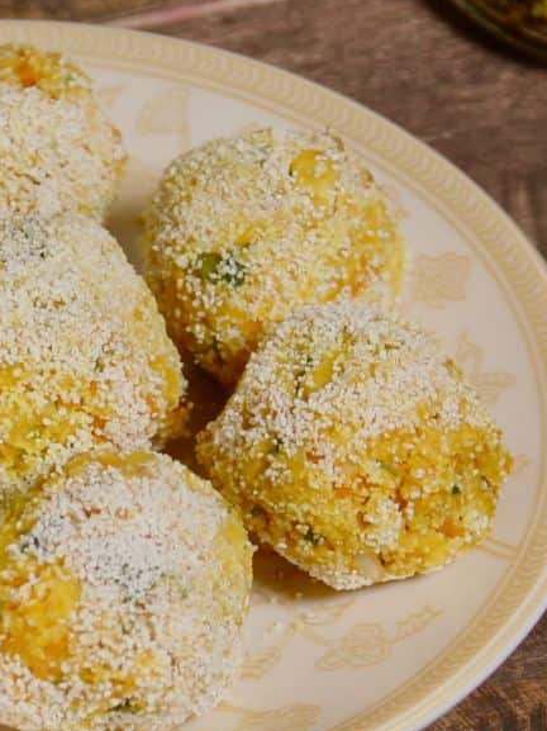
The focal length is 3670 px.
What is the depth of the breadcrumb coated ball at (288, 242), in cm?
59.9
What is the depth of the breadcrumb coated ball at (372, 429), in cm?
56.6
